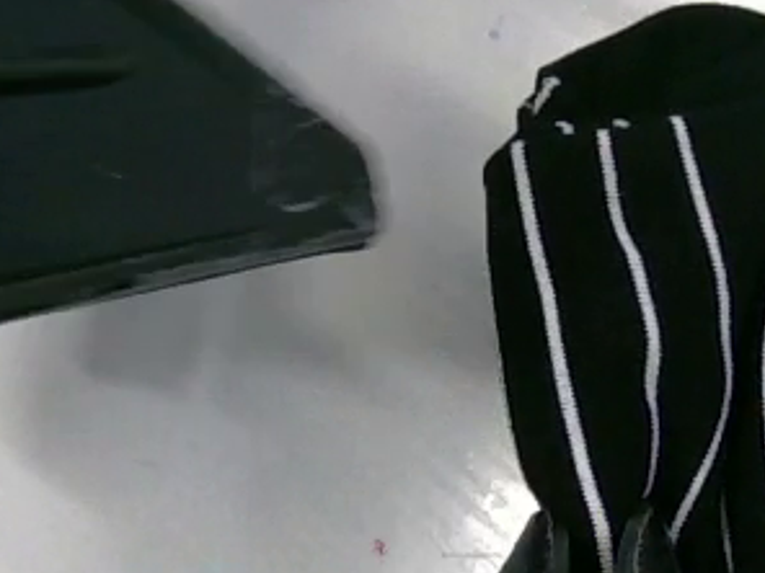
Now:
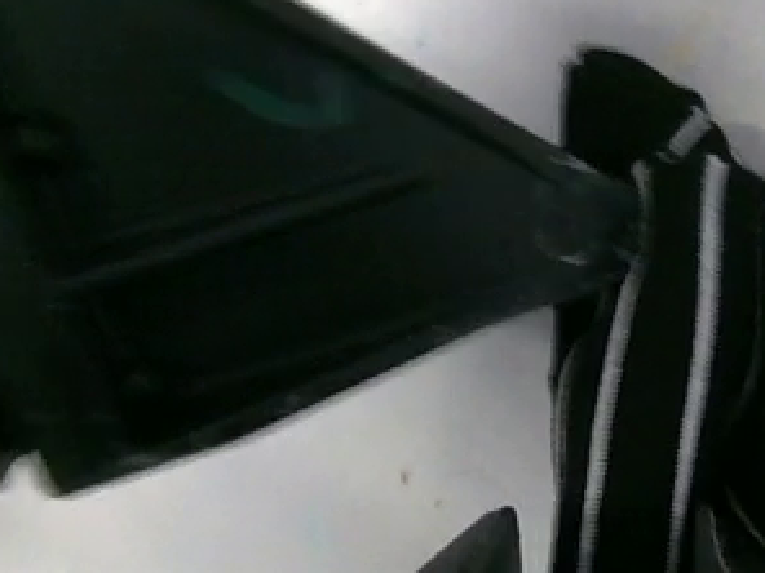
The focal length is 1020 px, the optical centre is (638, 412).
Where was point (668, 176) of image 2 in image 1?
moved
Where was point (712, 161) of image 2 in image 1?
moved
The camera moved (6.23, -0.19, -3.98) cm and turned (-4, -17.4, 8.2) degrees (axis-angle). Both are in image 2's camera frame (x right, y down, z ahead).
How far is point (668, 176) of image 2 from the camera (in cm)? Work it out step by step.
In image 1: it moved, so can't triangulate
Depth ≈ 14.8 cm
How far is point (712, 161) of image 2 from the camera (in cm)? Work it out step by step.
In image 1: it moved, so can't triangulate
Depth ≈ 15.0 cm
